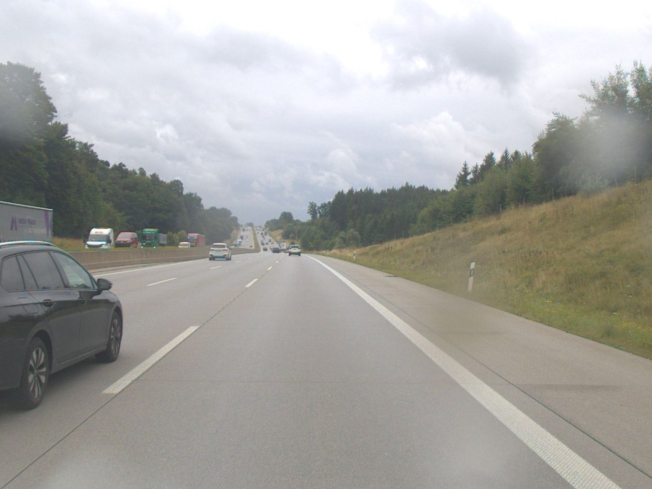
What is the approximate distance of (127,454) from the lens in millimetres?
5289

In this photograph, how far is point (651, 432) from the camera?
6098 mm

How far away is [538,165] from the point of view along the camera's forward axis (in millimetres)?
68862

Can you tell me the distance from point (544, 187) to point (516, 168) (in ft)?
25.3

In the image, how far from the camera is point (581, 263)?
27989 mm

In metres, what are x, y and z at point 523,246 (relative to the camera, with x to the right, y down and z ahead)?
(10.71, 0.08, 39.37)

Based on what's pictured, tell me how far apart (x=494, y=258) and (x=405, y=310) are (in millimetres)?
23316

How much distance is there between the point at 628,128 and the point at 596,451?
190 ft

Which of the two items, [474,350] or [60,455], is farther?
[474,350]

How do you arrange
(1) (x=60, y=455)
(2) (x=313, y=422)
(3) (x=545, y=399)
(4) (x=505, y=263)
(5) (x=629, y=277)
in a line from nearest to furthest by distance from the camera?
(1) (x=60, y=455)
(2) (x=313, y=422)
(3) (x=545, y=399)
(5) (x=629, y=277)
(4) (x=505, y=263)

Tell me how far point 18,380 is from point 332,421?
8.77ft

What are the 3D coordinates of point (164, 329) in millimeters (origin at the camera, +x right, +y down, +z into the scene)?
(-2857, 1438, 12849)

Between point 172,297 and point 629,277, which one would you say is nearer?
point 172,297

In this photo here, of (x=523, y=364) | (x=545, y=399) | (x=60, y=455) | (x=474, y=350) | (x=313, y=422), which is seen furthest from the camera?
(x=474, y=350)

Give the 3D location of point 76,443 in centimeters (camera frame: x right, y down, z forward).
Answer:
(-191, 145, 558)

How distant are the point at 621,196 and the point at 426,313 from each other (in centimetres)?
2916

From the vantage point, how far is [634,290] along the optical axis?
20.4 m

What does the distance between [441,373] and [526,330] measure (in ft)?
17.2

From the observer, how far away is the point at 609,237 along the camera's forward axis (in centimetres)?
3091

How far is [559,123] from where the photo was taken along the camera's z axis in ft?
205

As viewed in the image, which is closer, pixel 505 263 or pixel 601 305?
pixel 601 305

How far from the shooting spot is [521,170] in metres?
77.2

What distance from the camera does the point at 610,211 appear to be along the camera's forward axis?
34.5m
